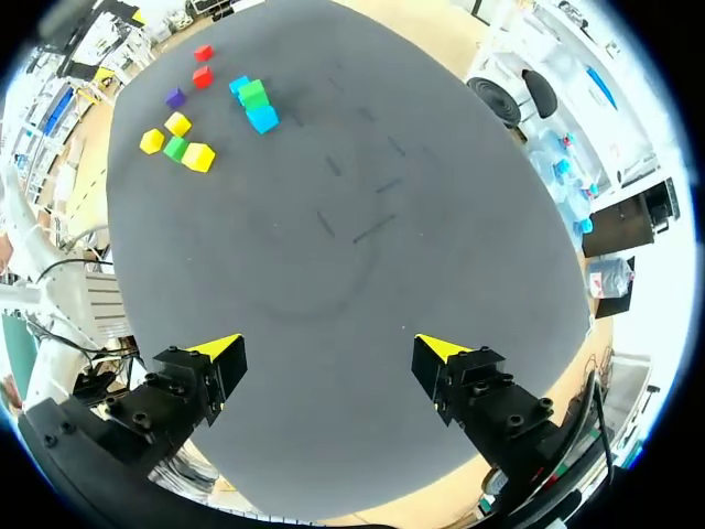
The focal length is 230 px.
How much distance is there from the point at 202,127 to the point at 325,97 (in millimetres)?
200

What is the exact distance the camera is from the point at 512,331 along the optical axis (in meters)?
0.224

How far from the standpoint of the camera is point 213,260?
25.1 centimetres

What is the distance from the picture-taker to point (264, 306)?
0.242 m

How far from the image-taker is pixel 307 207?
0.254m

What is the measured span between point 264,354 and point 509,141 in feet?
1.490

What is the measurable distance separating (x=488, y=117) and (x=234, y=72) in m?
0.453

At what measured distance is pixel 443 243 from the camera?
24.3cm

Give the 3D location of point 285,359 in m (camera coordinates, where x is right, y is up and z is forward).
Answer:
(-0.057, -0.112, 0.233)

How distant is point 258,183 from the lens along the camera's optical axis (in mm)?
261

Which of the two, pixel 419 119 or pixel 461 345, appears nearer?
pixel 461 345

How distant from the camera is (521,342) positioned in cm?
22.1

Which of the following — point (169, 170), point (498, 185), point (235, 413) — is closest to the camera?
point (235, 413)

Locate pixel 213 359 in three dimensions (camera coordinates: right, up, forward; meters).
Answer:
(-0.047, -0.039, 0.073)

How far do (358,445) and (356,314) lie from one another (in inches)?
6.76

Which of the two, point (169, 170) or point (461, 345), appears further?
point (169, 170)

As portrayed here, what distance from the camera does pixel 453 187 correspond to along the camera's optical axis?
251mm

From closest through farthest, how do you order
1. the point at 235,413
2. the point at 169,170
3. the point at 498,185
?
the point at 235,413
the point at 498,185
the point at 169,170

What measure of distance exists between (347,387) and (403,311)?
4.09 inches

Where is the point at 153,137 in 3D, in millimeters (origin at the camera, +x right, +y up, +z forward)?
(-305, 198, 256)

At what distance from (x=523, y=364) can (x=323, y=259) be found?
307mm

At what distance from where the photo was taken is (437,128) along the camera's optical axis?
262 millimetres

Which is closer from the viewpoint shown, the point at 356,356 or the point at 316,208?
the point at 356,356
